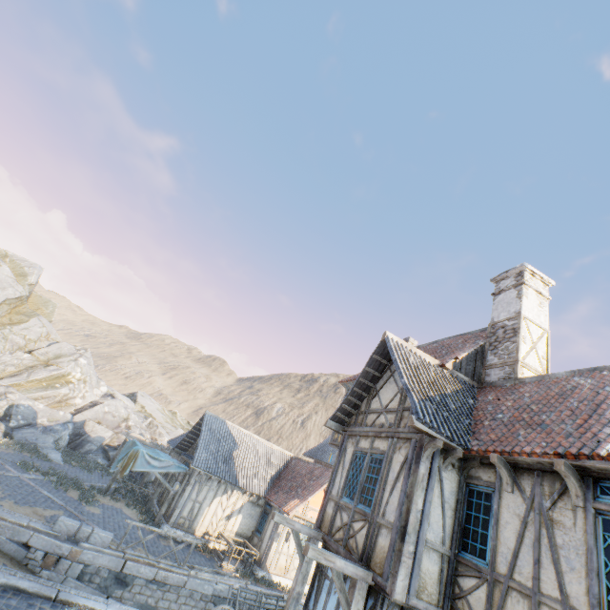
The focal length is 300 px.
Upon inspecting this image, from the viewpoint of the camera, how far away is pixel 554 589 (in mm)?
4590

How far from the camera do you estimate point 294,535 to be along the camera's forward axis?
8305 millimetres

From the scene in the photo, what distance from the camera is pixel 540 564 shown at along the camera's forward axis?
4.88 metres

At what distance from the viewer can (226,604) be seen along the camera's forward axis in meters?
9.44

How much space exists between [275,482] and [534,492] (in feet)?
60.2

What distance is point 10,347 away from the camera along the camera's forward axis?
87.7 ft

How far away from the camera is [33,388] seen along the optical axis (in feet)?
80.4

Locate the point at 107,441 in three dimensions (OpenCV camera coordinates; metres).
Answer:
(-17.26, 11.94, 26.62)

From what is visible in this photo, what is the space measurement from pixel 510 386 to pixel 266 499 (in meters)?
16.2

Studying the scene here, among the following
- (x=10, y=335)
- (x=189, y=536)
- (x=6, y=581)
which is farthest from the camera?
(x=10, y=335)

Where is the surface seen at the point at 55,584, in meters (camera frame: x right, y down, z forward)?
(-7.08, 7.95, 8.66)

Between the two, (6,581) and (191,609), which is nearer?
(6,581)

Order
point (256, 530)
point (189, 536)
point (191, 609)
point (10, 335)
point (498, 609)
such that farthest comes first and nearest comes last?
point (10, 335), point (256, 530), point (189, 536), point (191, 609), point (498, 609)

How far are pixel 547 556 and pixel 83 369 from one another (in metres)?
34.7

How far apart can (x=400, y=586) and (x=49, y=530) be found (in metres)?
12.7

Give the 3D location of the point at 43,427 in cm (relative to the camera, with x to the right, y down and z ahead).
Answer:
(-1910, 894, 2227)

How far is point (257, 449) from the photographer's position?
21.6 metres

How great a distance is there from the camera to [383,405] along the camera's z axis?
9.20 metres

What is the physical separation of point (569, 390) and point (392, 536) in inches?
207

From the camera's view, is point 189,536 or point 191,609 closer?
point 191,609

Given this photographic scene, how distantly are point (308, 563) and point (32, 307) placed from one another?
133ft

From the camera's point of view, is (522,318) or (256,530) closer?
(522,318)

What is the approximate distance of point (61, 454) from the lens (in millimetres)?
20734
